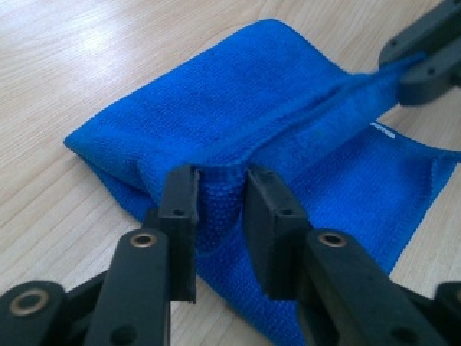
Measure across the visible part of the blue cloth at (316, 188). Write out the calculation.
Physical size ≈ 15.0 cm
Edges: (198, 56), (389, 268)
Apparent size = sqrt((389 - 198)^2 + (268 - 56)^2) = 285 px
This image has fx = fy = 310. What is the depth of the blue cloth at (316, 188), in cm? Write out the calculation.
Depth = focal length * physical size / apparent size = 310 * 15.0 / 285 = 16.3 cm
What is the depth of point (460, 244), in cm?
16.0
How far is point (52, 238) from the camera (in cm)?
15.1
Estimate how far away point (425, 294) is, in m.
0.144
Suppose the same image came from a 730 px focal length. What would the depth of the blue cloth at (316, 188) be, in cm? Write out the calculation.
Depth = focal length * physical size / apparent size = 730 * 15.0 / 285 = 38.4 cm
